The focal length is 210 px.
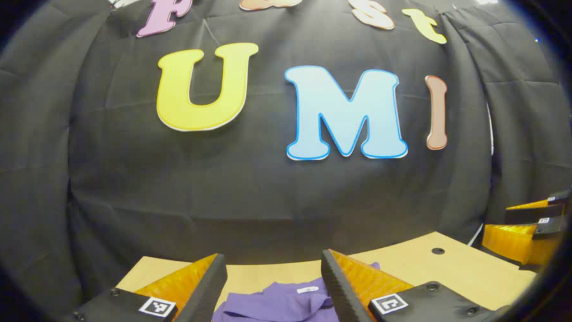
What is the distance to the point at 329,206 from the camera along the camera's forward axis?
58.8 centimetres

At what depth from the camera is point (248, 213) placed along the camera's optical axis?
0.57 metres

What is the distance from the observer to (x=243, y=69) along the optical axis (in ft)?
1.89

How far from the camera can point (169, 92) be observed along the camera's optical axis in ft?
1.83

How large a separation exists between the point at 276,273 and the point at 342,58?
817 mm

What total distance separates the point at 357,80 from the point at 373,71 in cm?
8.1

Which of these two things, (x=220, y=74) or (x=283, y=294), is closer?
(x=283, y=294)

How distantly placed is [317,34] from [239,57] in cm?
30.5

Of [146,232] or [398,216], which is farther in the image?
[398,216]

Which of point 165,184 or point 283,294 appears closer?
point 283,294

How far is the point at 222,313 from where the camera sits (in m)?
0.31

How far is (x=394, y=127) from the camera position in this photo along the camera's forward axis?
59.4 cm

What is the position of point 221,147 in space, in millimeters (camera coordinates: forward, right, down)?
(564, -184, -43)

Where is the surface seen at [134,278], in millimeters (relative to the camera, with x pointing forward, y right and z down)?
(374, -436, 393)

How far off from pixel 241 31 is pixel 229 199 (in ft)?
2.17

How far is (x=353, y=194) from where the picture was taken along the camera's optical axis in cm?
59.4

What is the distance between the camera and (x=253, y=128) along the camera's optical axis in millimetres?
569
